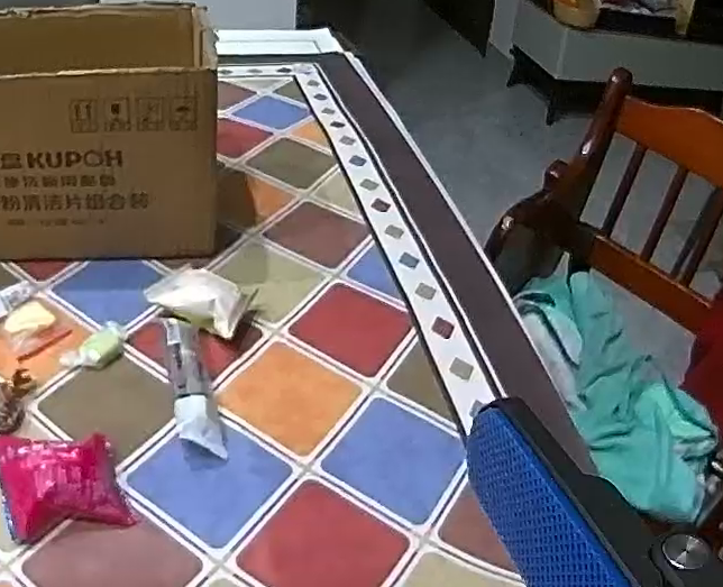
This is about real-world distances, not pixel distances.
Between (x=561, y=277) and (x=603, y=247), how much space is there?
2.36 inches

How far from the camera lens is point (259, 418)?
1.296ft

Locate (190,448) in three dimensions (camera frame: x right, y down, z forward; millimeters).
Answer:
(-91, 87, 371)

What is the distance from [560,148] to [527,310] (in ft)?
5.86

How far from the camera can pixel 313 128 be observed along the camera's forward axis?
2.223 ft

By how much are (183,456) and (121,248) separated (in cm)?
18.1

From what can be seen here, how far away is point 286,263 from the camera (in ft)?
1.67

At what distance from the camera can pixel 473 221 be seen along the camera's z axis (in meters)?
1.93

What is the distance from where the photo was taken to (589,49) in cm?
230.7

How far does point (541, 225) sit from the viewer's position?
73.7cm

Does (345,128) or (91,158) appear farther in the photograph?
(345,128)

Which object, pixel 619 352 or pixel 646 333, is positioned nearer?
pixel 619 352

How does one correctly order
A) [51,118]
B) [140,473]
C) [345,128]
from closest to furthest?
[140,473] → [51,118] → [345,128]

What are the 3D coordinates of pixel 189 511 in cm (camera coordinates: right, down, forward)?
(-8.3, 11.4, 33.9)

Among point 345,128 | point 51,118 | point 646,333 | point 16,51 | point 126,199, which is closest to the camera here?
point 51,118

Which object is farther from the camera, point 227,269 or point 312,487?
point 227,269

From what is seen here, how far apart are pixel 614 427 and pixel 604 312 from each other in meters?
0.12

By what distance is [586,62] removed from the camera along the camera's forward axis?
2.34 meters

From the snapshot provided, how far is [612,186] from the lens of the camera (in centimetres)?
218.6

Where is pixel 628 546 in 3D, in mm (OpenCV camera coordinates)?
(36, 33, 81)

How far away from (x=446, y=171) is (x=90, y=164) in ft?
5.86

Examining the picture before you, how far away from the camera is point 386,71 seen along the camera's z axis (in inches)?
106.35

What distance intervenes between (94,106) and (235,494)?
0.25 metres
